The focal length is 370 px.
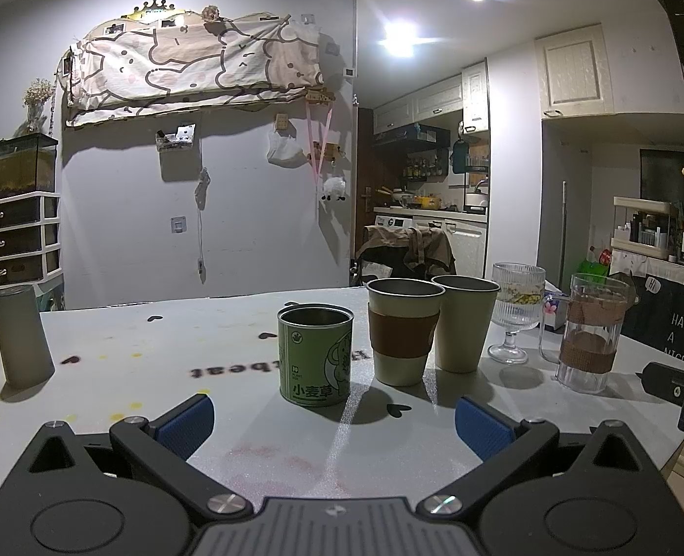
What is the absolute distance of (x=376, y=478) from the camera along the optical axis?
229mm

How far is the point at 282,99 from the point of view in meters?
1.187

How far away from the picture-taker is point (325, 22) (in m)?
1.202

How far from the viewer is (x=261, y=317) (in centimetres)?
58.5

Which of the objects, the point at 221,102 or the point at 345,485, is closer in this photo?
the point at 345,485

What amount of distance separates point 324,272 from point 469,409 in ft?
4.177

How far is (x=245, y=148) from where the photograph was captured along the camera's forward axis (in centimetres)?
120.6

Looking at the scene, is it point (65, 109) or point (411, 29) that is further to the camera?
point (411, 29)

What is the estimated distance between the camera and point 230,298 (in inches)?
27.21

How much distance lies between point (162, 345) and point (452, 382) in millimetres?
374

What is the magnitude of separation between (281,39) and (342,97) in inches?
12.97

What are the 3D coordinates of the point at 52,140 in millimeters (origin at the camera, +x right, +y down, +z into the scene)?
(-956, -491, 879)

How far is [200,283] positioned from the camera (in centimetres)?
123.8

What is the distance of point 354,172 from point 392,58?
1.303 metres

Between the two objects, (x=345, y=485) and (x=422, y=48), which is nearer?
(x=345, y=485)

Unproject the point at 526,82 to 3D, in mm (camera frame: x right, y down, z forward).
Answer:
(996, -1088, 1612)

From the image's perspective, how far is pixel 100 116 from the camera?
956 millimetres

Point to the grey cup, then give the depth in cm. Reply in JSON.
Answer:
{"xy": [22, 337], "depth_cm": 29.7}
